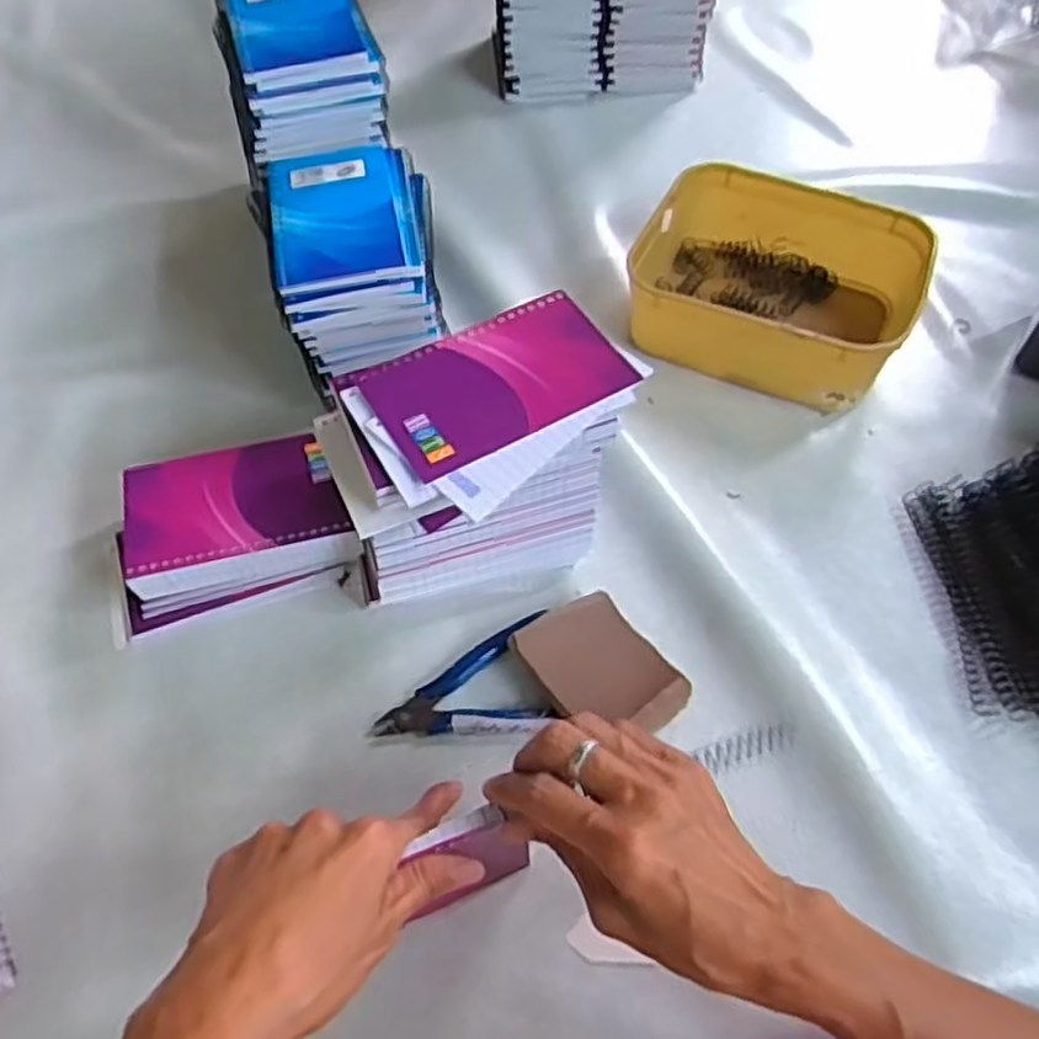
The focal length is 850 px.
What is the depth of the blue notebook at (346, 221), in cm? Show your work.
Endpoints: (269, 232), (415, 211)
True size ≈ 9.6 cm
Size in the image = √((415 - 269)² + (232 - 211)²) = 148 px
Distance from the camera = focal length × true size / size in the image = 850 × 9.6 / 148 = 55.1 cm
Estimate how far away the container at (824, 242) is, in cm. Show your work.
Endpoints: (635, 239), (913, 327)
True size ≈ 21.3 cm
Size in the image = √((913 - 635)² + (327 - 239)²) = 292 px
Distance from the camera = focal length × true size / size in the image = 850 × 21.3 / 292 = 62.0 cm
